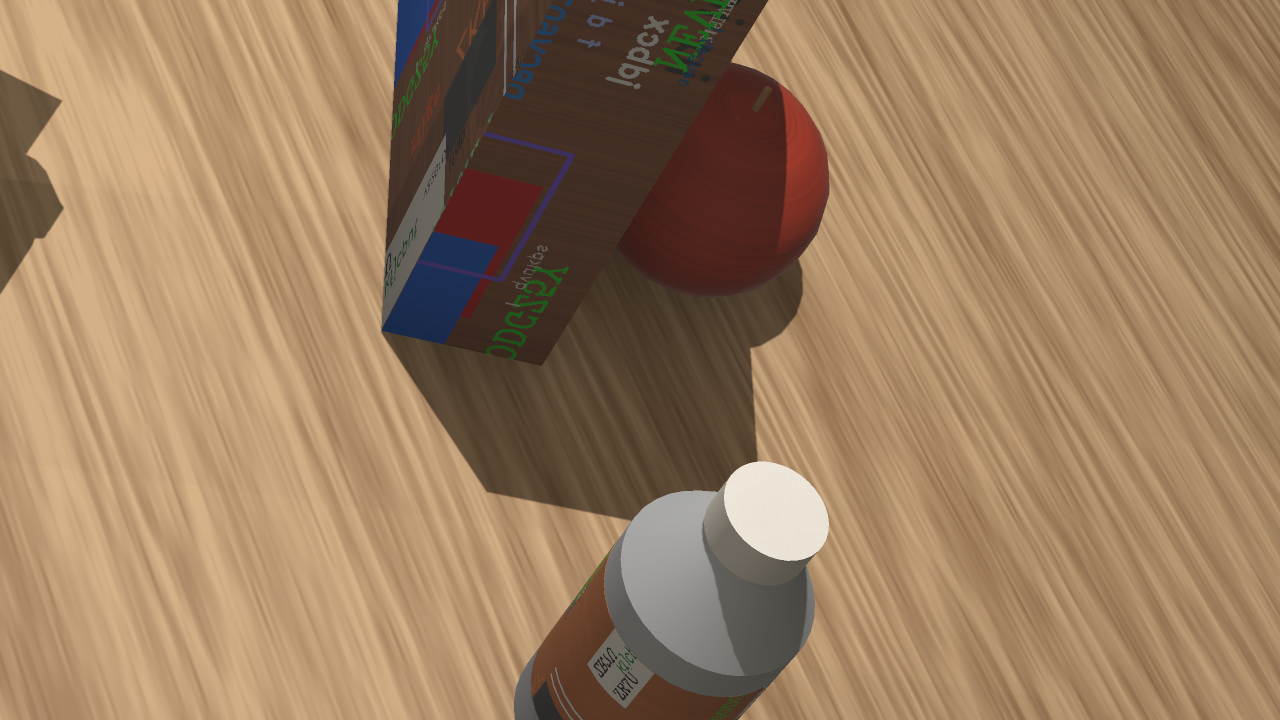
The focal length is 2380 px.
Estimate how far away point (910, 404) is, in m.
0.831
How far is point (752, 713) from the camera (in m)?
0.730
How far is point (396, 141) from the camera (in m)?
0.798
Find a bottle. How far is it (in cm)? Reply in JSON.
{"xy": [687, 607], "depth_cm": 62.3}
